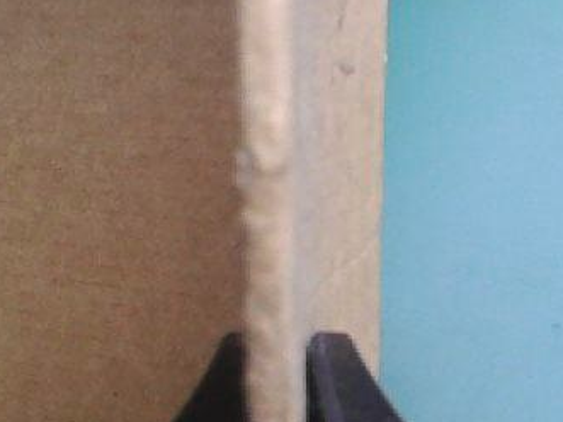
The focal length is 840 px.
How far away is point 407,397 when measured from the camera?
16.86 inches

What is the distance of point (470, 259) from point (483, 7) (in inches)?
6.33

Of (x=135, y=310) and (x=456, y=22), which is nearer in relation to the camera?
(x=135, y=310)

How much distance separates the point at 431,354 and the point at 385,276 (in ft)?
0.15

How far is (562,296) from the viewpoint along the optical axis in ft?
1.44

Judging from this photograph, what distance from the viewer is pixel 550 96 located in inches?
18.88

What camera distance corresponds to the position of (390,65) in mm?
499

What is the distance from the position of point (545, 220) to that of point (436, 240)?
0.06 m

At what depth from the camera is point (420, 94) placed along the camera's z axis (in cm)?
48.9

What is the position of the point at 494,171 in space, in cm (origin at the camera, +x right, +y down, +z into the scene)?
(11.8, -2.2, 46.7)

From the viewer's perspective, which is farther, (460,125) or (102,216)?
(460,125)

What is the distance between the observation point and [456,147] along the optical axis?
47.5 cm

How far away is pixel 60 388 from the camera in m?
0.20

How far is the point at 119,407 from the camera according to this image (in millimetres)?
195

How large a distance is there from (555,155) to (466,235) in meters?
0.07

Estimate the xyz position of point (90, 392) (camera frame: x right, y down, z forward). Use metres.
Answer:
(-0.044, 0.042, 0.195)

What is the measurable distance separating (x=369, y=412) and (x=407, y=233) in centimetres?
36.8

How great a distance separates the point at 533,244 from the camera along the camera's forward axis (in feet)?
1.48

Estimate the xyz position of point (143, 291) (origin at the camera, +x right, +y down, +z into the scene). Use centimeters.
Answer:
(-3.1, 1.8, 18.8)

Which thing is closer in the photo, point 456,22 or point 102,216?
point 102,216

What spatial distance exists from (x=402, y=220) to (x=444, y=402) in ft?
0.32
